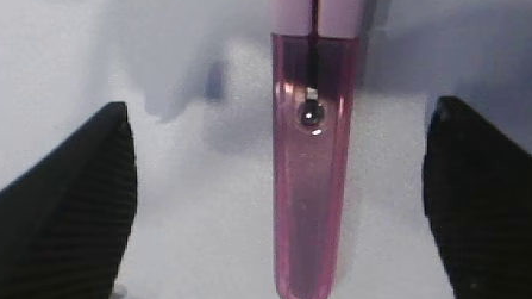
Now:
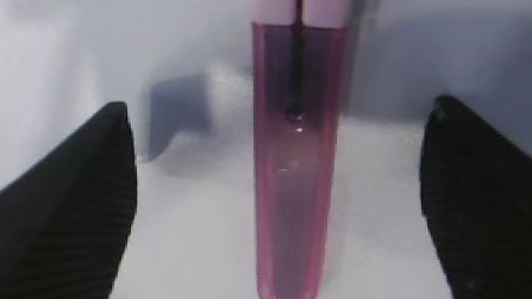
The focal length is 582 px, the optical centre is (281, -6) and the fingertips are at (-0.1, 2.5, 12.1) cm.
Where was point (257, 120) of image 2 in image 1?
[276, 122]
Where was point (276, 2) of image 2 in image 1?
[294, 15]
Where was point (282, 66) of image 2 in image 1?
[299, 72]
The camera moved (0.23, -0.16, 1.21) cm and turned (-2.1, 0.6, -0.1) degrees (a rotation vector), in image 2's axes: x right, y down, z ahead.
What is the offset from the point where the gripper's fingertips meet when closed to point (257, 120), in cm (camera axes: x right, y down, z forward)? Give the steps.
In image 1: (276, 122)
Lens distortion: small
Corrected for the turn = (276, 122) rotated by (2.1, -0.6, 0.1) degrees = (270, 100)
Shift in y = 100 - 120 = -20 px
Pixels from centre = 100 - (-6) = 106 px
Depth = (focal length * move down - pixels from centre * move ahead) / shift = (582 * (-0.16) - 106 * 1.21) / (-20) = (-93.12 - 128.26) / (-20) = -221.38 / (-20) = 11.1 cm
Right of the camera = (x - centre x) * depth / focal length = (257 - 281) * 11.1 / 582 = -0.5 cm
Down from the camera = (y - centre y) * depth / focal length = (120 - (-6)) * 11.1 / 582 = 2.4 cm
From the fingertips = (right, down, depth) - fingertips = (-0.5, 2.4, 11.1) - (-0.1, 2.5, 12.1) = (-0.4, -0.1, -1.0) cm
Is that point where the fingertips would close? yes
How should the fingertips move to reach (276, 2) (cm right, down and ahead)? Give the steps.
In image 1: (294, 15)
Lens distortion: small
Corrected for the turn = (294, 15) rotated by (2.1, -0.6, 0.1) degrees = (288, -6)
Shift in x = 288 - 276 = 12 px
Pixels from centre = 288 - 281 = 7 px
Depth = (focal length * move right - pixels from centre * move ahead) / shift = (582 * 0.23 - 7 * 1.21) / 12 = (133.86 - 8.47) / 12 = 125.39 / 12 = 10.4 cm
Right of the camera = (x - centre x) * depth / focal length = (276 - 281) * 10.4 / 582 = -0.1 cm
Down from the camera = (y - centre y) * depth / focal length = (2 - (-6)) * 10.4 / 582 = 0.1 cm
From the fingertips = (right, down, depth) - fingertips = (-0.1, 0.1, 10.4) - (-0.1, 2.5, 12.1) = (0.0, -2.4, -1.7) cm
Is that point where the fingertips would close? no
